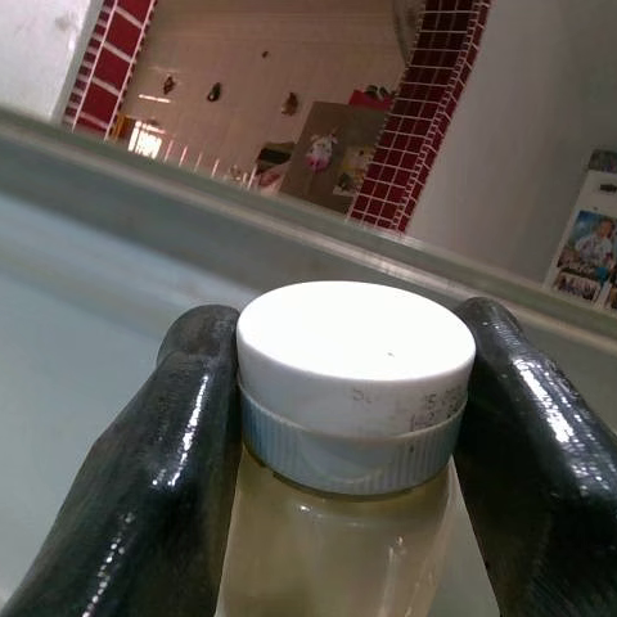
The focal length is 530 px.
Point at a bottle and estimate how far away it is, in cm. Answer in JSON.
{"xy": [355, 397], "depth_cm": 6.7}
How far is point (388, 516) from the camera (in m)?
0.075
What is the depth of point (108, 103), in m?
0.873
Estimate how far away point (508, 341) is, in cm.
7.8
